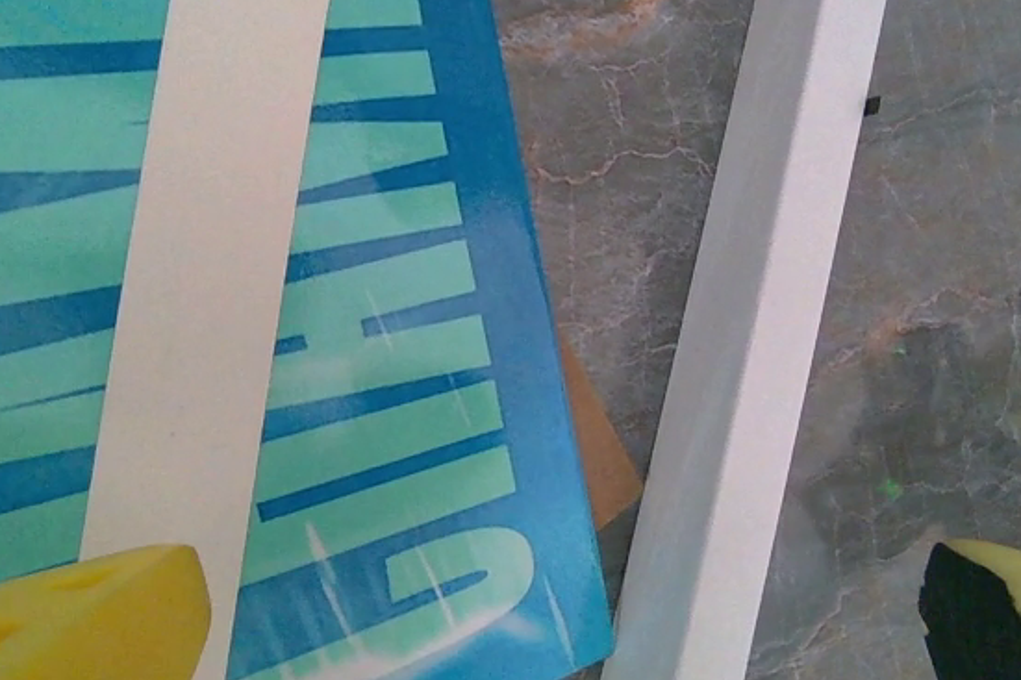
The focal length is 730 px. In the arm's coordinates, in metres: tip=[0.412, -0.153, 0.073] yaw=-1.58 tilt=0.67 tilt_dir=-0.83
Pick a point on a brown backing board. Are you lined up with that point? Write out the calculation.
Brown backing board: at (608, 467)
Where the gripper would land if it went straight down: (421, 486)
Error right in the picture ≈ 0.044 m
Error up in the picture ≈ -0.002 m
Picture right, in the arm's axes = (cos(yaw), sin(yaw)) = (cos(-1.58), sin(-1.58)) = (-0.009, -1.000)
Picture up, in the arm's axes = (-sin(yaw), cos(yaw)) = (1.000, -0.009)
Move = error right · picture right + error up · picture up = 0.044 · (-0.009, -1.000) + (-0.002) · (1.000, -0.009) = (-0.002, -0.044) m
New position = tip + move = (0.412, -0.153) + (-0.002, -0.044) = (0.410, -0.197) m
Distance to move = √((-0.002)² + (-0.044)²) = 0.044 m
Lined up (within 0.02 m)? 0.044 ≥ 0.02, so no
